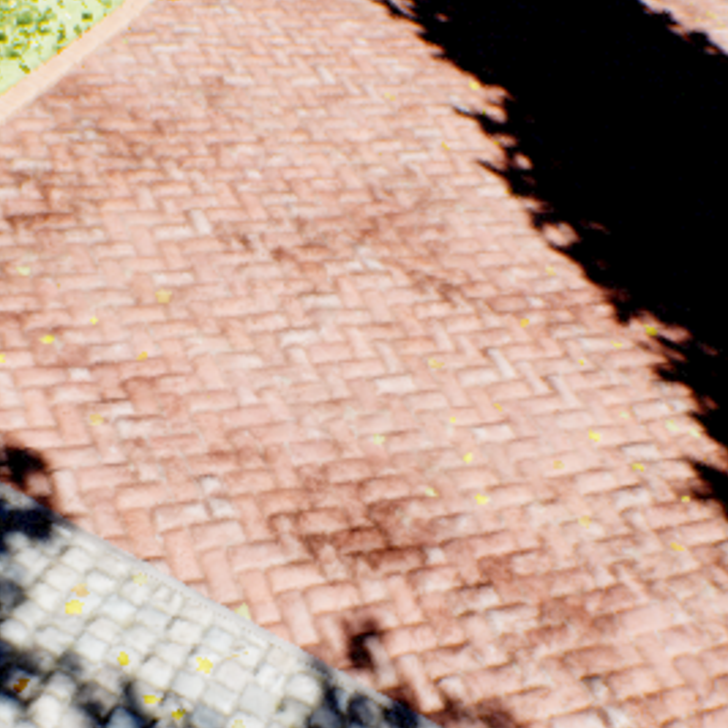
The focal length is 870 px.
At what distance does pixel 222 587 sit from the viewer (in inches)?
187

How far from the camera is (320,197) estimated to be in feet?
24.2

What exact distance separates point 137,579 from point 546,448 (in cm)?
300

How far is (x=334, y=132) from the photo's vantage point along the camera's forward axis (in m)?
8.04

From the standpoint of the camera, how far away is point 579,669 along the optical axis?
5.09 m

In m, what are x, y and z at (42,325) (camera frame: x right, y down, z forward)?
(-2.16, -0.24, 5.62)

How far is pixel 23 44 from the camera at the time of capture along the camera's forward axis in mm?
7598

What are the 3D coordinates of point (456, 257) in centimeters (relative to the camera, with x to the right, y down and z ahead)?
(70, -82, 733)

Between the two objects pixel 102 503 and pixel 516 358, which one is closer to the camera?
pixel 102 503

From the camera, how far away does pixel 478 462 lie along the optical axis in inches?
233

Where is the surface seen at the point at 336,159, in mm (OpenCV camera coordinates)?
(-283, -1732, 7778)

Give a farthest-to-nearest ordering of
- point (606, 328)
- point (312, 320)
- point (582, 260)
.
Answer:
point (582, 260)
point (606, 328)
point (312, 320)

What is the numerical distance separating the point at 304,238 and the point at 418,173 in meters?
1.54

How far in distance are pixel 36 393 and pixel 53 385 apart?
0.12m

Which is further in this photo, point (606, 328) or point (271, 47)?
point (271, 47)

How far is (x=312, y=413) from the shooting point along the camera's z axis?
5797 mm

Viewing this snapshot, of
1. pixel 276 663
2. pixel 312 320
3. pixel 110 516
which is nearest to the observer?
pixel 276 663

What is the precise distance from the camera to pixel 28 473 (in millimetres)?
4867

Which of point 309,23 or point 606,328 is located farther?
point 309,23

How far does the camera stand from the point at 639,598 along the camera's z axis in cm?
556

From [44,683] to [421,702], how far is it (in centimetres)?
200

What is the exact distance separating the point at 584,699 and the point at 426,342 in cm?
271

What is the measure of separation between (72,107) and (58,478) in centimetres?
372
